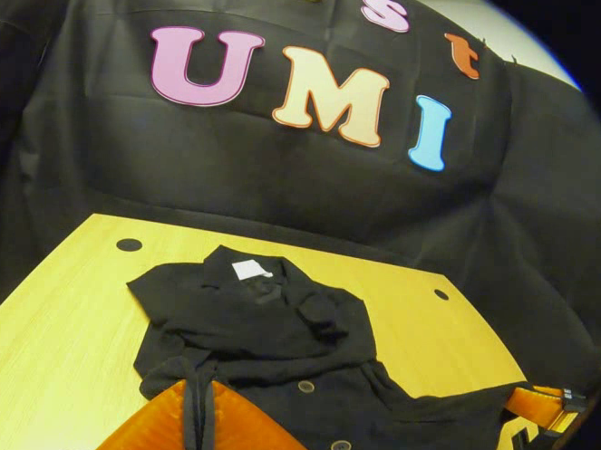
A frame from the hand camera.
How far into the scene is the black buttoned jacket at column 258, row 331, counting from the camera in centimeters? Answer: 33.3 centimeters
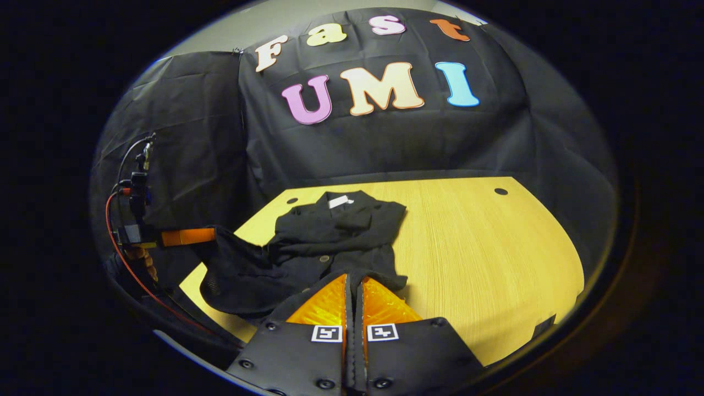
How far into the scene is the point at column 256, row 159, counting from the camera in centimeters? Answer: 98.8 centimeters
